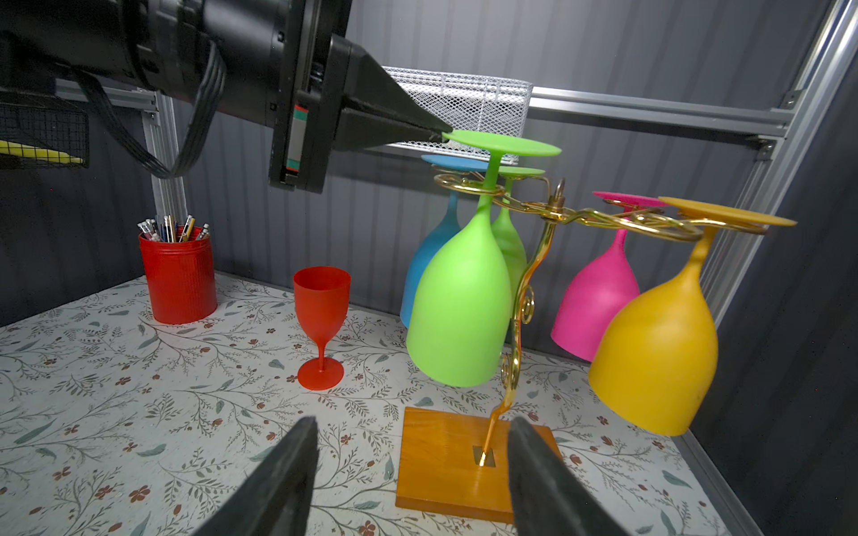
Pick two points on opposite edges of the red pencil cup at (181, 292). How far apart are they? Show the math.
Real size ~ 14.9 cm
Opposite edges: (175, 243), (186, 322)
Size in pixels = sqrt((186 - 175)**2 + (322 - 243)**2) = 80 px
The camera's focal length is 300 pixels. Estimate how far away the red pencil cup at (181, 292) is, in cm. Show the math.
Distance from the camera = focal length * real size / size in pixels = 300 * 14.9 / 80 = 55.9 cm
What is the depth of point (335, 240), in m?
0.72
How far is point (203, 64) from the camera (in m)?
0.13
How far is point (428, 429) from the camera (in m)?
0.41
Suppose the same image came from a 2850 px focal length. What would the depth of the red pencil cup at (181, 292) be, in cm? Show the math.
Distance from the camera = focal length * real size / size in pixels = 2850 * 14.9 / 80 = 530.8 cm
